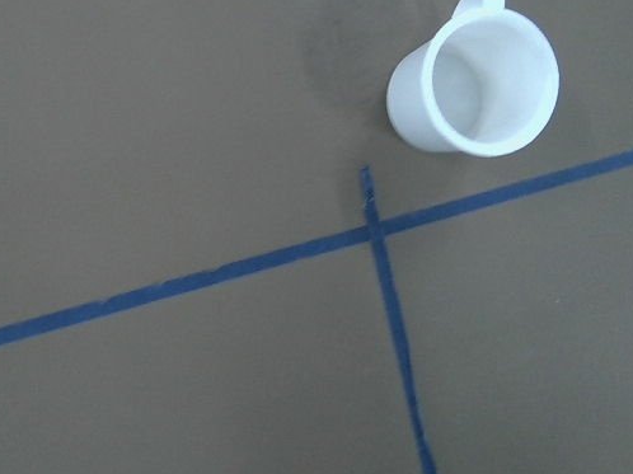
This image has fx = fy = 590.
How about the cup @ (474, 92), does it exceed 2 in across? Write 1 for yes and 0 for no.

1

